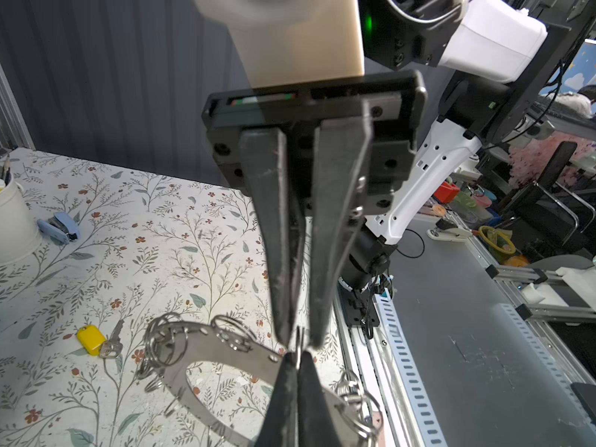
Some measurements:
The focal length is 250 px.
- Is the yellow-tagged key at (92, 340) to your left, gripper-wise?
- yes
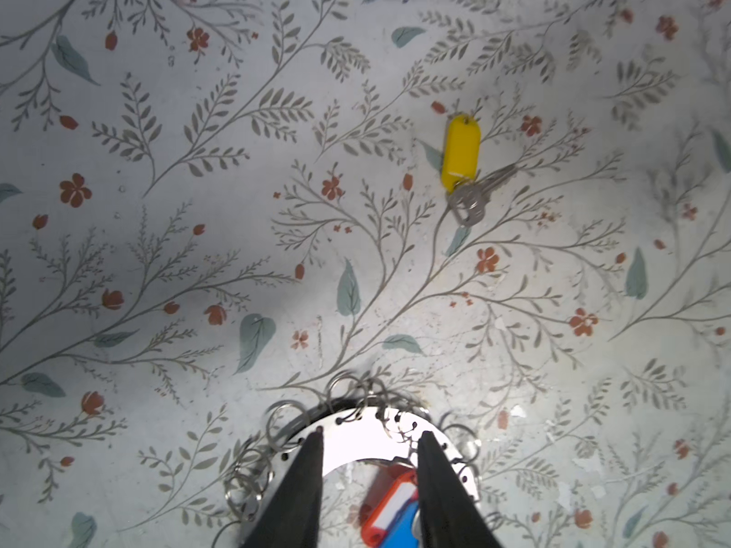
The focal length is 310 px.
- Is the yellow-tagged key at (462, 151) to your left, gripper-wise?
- no
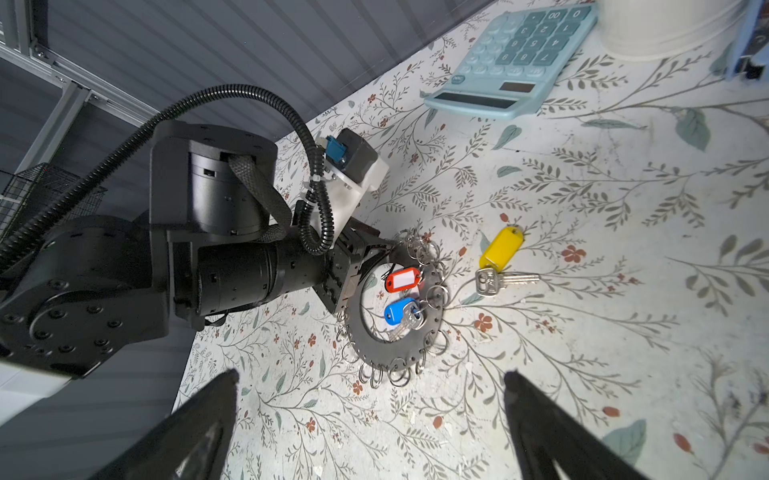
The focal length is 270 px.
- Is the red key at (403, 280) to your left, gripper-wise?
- no
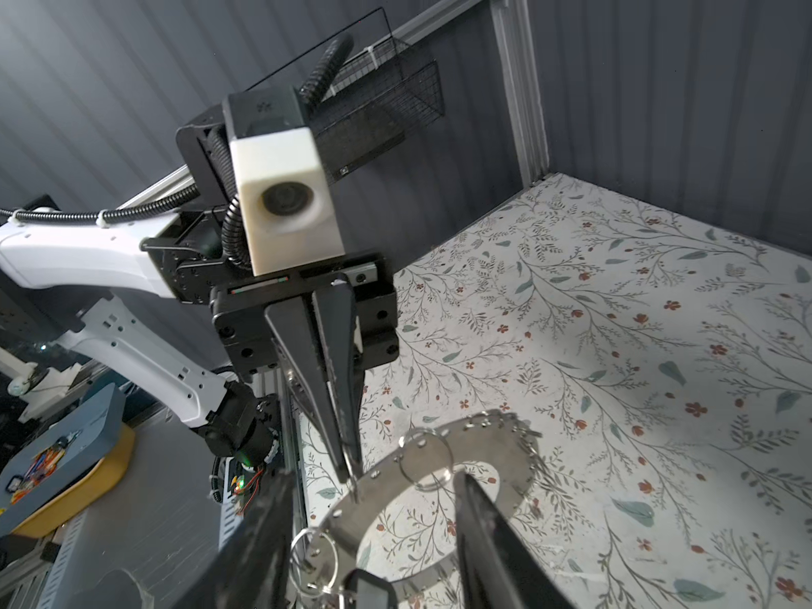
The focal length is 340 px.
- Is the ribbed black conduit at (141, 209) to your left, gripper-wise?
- yes
